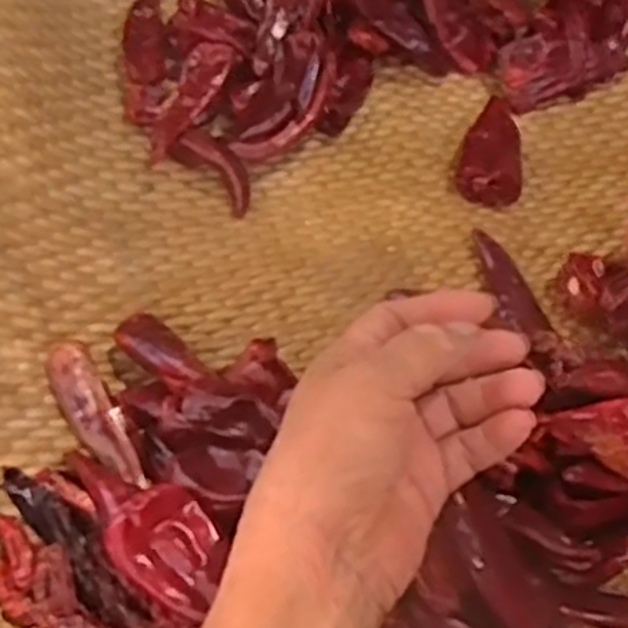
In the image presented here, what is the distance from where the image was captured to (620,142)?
1.896 ft

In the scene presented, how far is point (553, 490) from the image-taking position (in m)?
0.389

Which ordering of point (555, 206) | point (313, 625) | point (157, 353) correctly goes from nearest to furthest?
point (313, 625) → point (157, 353) → point (555, 206)

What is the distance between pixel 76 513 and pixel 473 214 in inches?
11.32

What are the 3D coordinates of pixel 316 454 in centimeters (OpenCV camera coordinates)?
(0.1, 4.4, 28.3)

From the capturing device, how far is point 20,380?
0.419m

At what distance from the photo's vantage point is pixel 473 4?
588 mm

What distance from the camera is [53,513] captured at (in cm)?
37.6

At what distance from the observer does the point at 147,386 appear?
44.8 cm

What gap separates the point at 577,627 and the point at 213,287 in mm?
247

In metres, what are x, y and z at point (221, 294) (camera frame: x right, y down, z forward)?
(-0.050, -0.011, 0.489)

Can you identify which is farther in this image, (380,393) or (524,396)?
(524,396)

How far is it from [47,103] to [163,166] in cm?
7.5

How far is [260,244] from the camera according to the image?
51.1cm

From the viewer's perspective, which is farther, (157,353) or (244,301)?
(244,301)

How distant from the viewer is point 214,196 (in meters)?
0.531

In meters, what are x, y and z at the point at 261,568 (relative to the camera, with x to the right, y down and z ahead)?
(-0.016, 0.077, 0.273)

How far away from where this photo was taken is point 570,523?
1.267 feet

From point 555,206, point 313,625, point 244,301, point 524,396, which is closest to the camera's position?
point 313,625

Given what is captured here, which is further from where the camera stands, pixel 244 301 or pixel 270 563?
pixel 244 301

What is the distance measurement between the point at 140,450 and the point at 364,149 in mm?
248

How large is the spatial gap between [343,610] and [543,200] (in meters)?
0.336

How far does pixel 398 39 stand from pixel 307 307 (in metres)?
0.195
